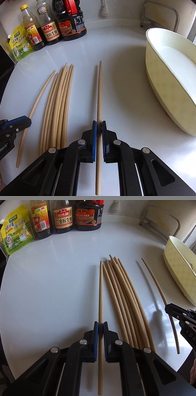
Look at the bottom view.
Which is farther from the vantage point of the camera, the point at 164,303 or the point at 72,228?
the point at 72,228

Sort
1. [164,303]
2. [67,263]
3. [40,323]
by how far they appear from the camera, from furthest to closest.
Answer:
[67,263]
[164,303]
[40,323]

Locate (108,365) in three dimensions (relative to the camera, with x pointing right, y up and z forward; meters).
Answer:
(0.016, -0.102, 0.113)

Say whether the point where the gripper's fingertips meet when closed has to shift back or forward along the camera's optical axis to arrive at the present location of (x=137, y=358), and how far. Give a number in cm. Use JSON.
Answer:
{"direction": "back", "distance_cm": 6.9}

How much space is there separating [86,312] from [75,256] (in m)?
0.136

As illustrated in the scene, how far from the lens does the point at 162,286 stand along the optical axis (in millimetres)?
186

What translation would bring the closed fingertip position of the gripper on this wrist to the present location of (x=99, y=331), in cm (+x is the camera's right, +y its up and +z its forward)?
(-0.1, -0.4, -1.6)

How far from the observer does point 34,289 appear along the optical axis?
153mm

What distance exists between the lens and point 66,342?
4.84 inches

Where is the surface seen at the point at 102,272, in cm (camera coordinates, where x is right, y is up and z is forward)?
(0.8, 4.7, 16.9)

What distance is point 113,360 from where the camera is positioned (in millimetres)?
63

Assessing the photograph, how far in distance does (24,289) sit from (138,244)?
13.94 inches

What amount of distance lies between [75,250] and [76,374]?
239mm

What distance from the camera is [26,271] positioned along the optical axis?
0.559ft

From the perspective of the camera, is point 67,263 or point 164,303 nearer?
point 164,303

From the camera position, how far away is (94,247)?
0.706 ft

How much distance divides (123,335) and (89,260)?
16.5 centimetres

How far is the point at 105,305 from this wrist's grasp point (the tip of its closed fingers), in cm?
3.7

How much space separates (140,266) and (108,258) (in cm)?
8.3

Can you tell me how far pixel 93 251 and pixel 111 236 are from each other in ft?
0.360

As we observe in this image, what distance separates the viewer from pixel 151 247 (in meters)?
0.261

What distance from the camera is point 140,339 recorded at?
126 millimetres

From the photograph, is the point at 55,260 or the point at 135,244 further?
the point at 135,244

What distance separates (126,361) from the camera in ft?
0.167

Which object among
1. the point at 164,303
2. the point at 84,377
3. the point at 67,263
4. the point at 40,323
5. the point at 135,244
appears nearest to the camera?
the point at 84,377

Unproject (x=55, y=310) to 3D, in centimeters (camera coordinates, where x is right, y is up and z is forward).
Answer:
(-7.0, -1.9, 14.2)

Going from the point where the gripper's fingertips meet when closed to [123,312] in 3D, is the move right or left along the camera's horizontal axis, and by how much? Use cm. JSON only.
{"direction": "right", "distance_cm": 3.8}
